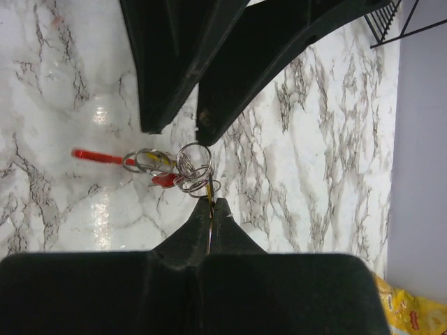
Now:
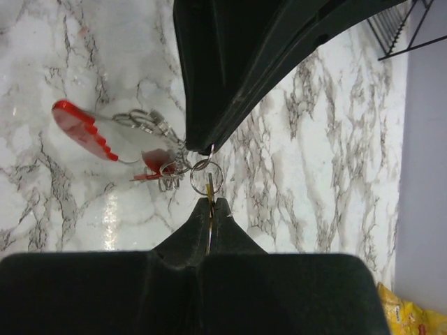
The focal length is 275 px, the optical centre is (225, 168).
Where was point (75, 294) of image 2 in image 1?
on the gripper
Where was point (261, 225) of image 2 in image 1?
[254, 221]
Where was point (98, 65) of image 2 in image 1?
[75, 58]
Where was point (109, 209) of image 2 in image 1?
[94, 212]
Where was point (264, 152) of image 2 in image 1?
[255, 146]
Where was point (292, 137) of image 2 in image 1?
[284, 130]
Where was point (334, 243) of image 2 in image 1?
[327, 235]
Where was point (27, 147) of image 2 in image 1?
[1, 150]
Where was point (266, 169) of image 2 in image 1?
[258, 163]
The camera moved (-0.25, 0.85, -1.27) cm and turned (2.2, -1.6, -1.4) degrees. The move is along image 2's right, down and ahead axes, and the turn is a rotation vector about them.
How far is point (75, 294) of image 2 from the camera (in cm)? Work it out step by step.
In image 1: it moves with the camera, so can't triangulate
Depth ≈ 3.1 cm
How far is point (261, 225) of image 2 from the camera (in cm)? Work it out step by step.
In image 1: (254, 221)
Lens distortion: small
Without the rotation = (254, 221) rotated by (-2.2, 1.6, 1.4) degrees = (261, 233)
Disparity in y = 233 − 225 = 8 px, too small to triangulate
Depth ≈ 39.1 cm
